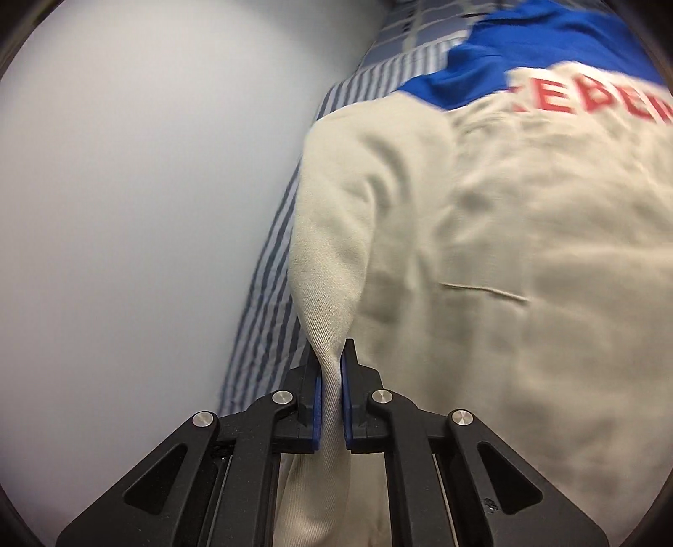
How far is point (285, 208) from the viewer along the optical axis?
14.26 inches

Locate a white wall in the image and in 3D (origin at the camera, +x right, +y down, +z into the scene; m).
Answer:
(139,210), at (-0.264, -0.098, 0.287)

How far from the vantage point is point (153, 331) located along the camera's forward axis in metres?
0.318

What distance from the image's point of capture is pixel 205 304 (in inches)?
14.60

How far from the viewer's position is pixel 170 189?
0.313 m

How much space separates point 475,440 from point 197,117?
0.470 meters

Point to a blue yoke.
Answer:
(530, 46)

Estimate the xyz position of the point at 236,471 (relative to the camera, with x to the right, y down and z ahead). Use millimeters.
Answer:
(-22, 47, 48)

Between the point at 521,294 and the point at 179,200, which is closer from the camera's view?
the point at 521,294

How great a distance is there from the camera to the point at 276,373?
0.855 ft

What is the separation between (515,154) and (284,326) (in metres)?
0.273

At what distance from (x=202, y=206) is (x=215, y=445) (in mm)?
366

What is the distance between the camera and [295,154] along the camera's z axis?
443mm

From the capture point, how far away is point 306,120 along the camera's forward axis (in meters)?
0.448

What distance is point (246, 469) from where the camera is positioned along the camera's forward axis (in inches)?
1.91

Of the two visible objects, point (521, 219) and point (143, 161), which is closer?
point (521, 219)

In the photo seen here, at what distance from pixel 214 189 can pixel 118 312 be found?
238 mm

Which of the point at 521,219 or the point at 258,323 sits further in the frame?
the point at 258,323

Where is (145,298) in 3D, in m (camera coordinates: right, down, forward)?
(-0.262, 0.028, 0.308)
